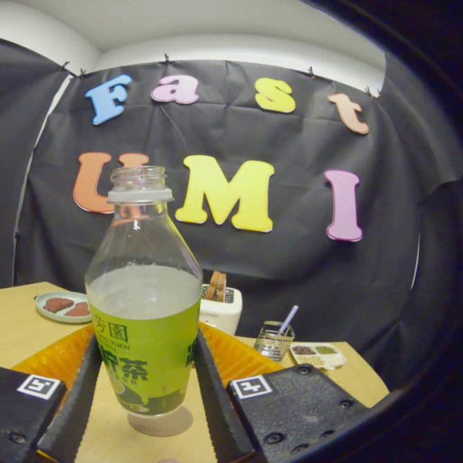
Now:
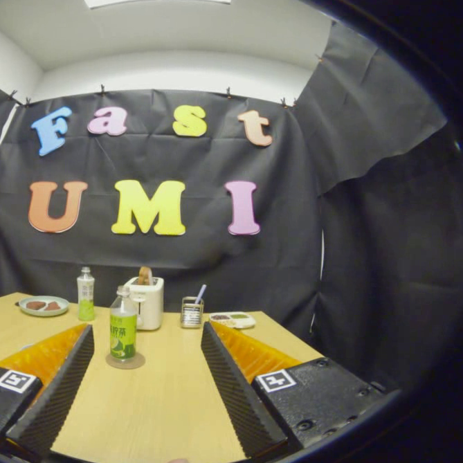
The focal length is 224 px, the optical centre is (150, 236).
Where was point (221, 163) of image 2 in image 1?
[316, 147]
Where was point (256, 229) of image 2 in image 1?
[358, 235]
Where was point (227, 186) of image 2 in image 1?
[326, 175]
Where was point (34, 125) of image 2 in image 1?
[89, 94]
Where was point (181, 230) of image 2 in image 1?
[267, 226]
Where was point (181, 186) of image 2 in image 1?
[269, 169]
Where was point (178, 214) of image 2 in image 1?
[264, 203]
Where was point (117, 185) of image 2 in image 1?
[187, 160]
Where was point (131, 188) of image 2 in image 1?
[204, 165]
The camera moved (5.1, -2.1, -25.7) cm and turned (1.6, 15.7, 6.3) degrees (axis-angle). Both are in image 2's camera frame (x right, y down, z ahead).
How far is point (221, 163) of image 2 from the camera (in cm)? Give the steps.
In image 1: (316, 147)
Lens distortion: too large to triangulate
Depth by eye: about 100.8 cm
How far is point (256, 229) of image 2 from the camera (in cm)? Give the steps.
In image 1: (358, 235)
Lens distortion: too large to triangulate
Depth by eye: about 94.0 cm
